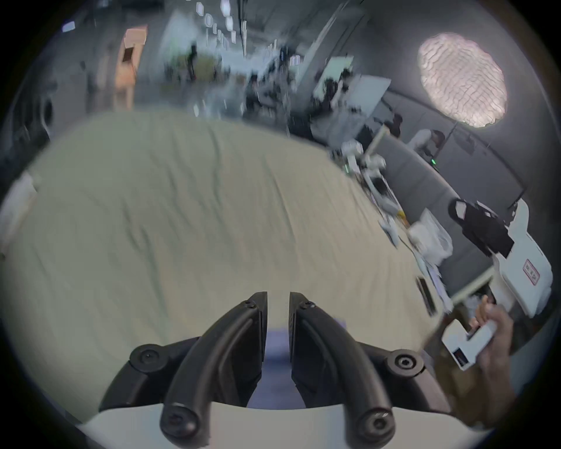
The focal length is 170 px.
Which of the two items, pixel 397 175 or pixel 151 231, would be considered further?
pixel 397 175

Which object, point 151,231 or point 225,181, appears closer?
point 151,231

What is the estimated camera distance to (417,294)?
16.42 inches

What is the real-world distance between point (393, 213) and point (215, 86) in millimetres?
6394

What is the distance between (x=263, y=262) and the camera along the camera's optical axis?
29.8 centimetres

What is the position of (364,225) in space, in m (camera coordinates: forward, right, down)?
(0.554, 0.304, 0.002)

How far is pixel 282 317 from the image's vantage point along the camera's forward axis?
24.1 centimetres

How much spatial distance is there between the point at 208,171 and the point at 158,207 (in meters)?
0.177

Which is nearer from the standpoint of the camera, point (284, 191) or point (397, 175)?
point (284, 191)

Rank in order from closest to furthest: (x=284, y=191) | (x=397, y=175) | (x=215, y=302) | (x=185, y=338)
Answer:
(x=185, y=338), (x=215, y=302), (x=284, y=191), (x=397, y=175)

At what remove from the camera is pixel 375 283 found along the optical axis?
375 mm

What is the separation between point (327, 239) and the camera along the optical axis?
16.32 inches

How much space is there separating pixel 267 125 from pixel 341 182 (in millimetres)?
2737

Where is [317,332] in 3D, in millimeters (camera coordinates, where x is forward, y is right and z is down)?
(65, 17, 50)

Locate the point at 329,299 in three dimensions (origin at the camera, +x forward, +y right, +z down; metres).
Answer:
(0.295, 0.095, 0.147)

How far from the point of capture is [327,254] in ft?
1.239

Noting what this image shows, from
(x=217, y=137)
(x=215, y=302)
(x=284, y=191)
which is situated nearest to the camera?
(x=215, y=302)

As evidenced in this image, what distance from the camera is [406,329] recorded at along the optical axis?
0.988 ft

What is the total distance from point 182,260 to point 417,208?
3.666 ft

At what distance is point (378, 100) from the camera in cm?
183.9

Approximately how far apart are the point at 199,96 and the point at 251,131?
12.985 feet

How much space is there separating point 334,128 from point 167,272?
12.211 feet

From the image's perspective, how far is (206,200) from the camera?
33.8cm
